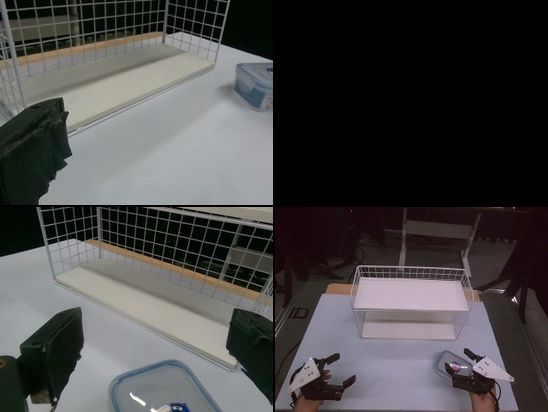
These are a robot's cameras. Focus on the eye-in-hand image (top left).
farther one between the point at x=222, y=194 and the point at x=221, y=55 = the point at x=221, y=55
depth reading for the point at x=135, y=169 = 24.9 centimetres
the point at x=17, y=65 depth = 21.2 centimetres
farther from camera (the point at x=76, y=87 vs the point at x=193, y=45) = the point at x=193, y=45
